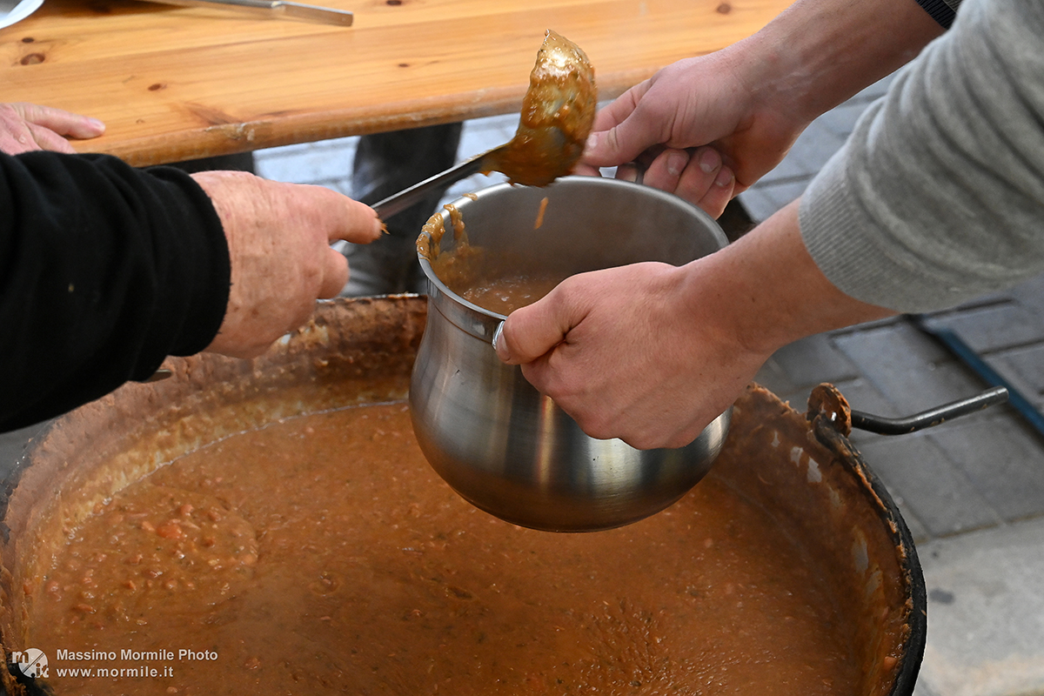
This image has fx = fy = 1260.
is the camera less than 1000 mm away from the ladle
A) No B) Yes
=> B
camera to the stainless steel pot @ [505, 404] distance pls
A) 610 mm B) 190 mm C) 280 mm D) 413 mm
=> A
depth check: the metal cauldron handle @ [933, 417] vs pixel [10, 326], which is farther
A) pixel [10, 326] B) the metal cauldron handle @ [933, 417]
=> B
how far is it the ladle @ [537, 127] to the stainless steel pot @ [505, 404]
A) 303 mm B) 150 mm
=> B
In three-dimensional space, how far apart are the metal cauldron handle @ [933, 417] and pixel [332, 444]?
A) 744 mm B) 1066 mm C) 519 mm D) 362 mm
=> D
